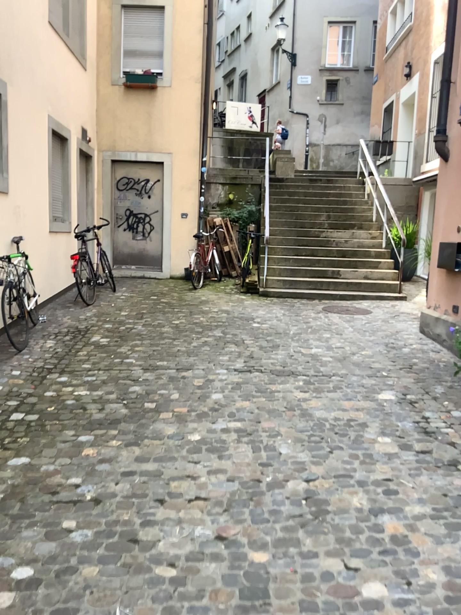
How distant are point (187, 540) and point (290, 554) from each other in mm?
474

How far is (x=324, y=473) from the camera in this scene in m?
2.91

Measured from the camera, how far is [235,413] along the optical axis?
3.72 meters

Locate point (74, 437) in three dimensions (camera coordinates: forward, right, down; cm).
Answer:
(331, -101, 89)

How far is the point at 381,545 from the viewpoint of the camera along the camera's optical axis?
7.58 ft

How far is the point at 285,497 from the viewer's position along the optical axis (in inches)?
105

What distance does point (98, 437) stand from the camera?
10.9 feet

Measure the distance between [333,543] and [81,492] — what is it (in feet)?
4.34

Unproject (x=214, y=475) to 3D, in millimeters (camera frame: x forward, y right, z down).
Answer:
(2877, -90, 992)

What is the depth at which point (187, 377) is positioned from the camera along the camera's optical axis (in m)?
4.45

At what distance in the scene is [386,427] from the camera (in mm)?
3494

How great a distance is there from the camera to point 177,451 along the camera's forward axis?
3143mm

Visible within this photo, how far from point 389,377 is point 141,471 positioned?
2.51m

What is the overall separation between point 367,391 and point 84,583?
2744 millimetres

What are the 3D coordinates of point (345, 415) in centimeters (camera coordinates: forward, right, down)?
(369, 85, 84)

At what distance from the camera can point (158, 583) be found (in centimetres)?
208
